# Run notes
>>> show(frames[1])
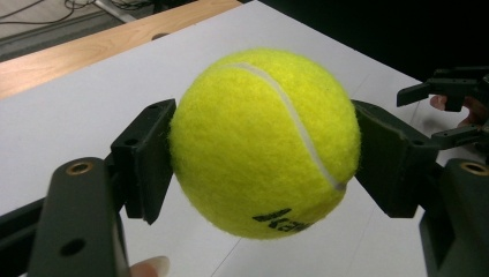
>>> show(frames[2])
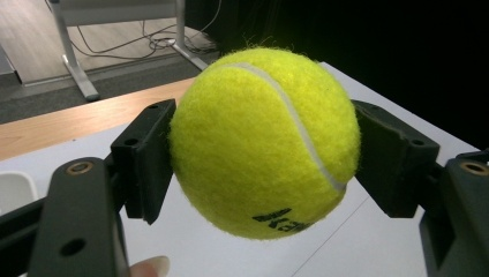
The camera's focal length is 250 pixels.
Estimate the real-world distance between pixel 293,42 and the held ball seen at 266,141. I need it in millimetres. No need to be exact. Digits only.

1649

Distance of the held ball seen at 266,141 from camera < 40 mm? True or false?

False

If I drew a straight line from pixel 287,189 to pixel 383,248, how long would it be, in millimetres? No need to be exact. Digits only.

294

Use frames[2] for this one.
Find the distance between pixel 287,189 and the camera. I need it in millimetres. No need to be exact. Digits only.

74

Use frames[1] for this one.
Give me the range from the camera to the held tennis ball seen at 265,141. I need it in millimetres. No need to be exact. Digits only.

72

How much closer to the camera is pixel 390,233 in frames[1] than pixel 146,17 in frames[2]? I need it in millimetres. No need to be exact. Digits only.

1412

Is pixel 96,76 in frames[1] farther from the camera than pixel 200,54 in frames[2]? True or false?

False

